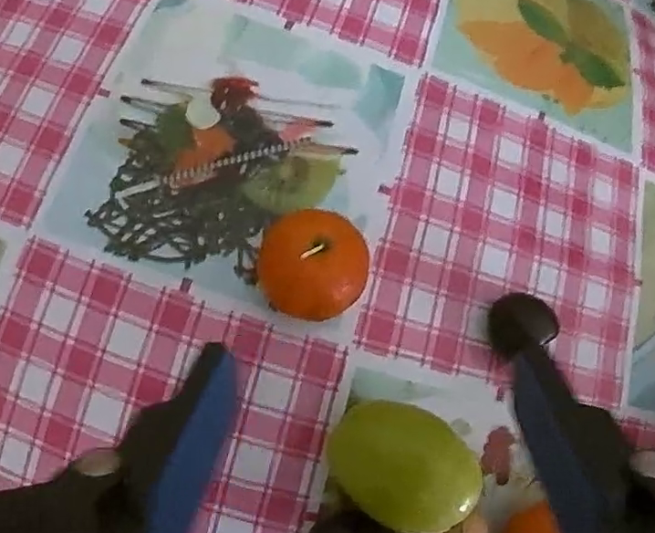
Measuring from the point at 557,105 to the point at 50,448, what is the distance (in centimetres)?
26.2

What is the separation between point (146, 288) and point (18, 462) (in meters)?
0.078

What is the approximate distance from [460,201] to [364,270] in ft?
0.210

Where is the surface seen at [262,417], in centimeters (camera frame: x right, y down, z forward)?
(-2.3, 5.2, 18.7)

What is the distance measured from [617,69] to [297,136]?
185 mm

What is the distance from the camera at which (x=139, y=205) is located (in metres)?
0.196

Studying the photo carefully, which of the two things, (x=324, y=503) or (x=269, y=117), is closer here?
(x=324, y=503)

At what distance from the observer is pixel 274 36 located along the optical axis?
22.5 cm

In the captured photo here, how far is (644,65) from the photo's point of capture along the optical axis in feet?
0.891

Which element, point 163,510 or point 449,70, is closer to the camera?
point 163,510

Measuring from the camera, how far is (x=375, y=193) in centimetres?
21.6

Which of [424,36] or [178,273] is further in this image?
[424,36]

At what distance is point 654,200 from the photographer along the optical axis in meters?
0.248

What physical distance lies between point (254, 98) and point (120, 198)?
0.067 m

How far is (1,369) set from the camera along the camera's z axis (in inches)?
6.68

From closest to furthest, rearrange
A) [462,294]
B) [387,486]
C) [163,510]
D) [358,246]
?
[163,510], [387,486], [358,246], [462,294]

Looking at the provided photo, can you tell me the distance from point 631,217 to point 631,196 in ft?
0.038

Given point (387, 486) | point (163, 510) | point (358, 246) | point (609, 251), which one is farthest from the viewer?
point (609, 251)

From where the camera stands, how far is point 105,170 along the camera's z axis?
196mm

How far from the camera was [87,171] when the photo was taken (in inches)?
7.63

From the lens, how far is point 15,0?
20.2 centimetres

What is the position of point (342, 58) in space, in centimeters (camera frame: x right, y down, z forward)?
(0.6, -8.9, 22.9)

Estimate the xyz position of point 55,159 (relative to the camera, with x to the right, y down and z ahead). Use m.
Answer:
(-0.104, -0.038, 0.192)
